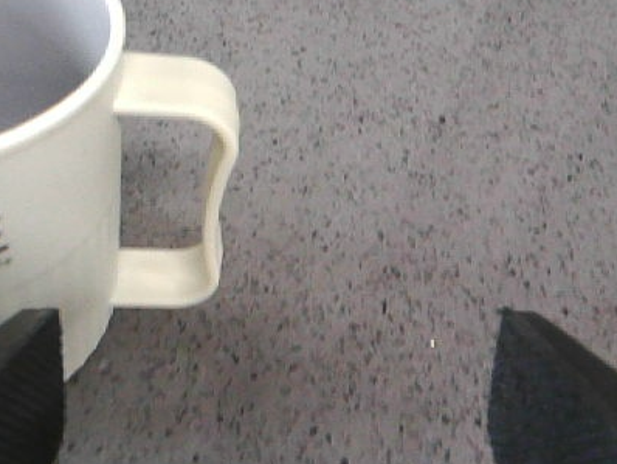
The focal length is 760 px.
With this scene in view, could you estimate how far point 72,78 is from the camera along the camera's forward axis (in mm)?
186

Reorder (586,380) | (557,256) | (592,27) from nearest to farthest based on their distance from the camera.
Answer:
(586,380) → (557,256) → (592,27)

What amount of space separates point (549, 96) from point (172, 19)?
0.159 metres

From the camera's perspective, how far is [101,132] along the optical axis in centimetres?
15.2

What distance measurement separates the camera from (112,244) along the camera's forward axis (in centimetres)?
19.1

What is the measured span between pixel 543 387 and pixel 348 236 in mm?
159

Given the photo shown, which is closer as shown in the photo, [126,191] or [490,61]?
[126,191]

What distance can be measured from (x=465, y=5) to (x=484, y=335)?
0.178 m

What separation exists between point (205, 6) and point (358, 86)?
0.251ft

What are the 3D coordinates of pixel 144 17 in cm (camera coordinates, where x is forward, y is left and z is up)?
(30.9, 6.8, 8.9)

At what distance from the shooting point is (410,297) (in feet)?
0.795

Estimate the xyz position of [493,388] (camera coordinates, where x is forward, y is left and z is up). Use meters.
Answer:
(0.118, -0.028, -0.023)

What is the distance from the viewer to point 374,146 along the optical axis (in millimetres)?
283

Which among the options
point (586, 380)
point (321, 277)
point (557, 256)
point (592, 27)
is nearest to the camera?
point (586, 380)

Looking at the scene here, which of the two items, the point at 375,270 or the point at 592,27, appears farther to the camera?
the point at 592,27

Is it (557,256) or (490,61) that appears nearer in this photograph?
(557,256)

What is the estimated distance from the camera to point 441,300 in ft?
0.798

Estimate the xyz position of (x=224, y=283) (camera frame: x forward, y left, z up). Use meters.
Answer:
(0.234, 0.026, -0.016)

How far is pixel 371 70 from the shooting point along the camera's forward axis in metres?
0.311

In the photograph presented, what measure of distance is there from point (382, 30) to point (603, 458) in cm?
27.1

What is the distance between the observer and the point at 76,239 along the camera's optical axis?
0.164m

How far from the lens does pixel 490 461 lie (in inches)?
8.38

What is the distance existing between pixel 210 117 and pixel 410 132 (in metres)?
0.144
